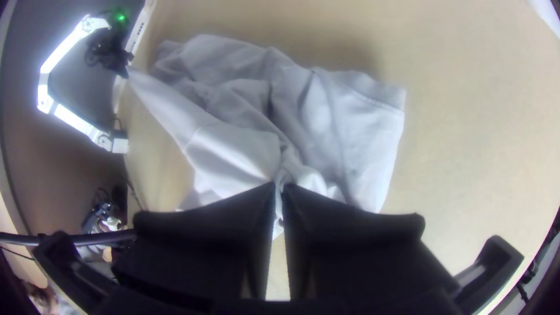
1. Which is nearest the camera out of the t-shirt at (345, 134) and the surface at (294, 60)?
t-shirt at (345, 134)
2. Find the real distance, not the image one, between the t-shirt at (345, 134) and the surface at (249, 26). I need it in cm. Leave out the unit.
23.4
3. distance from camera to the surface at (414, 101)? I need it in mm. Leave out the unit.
158
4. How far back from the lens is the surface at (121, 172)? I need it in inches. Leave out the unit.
22.9
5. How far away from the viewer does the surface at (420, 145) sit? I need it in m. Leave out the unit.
0.153
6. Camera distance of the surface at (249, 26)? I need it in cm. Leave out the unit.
27.4
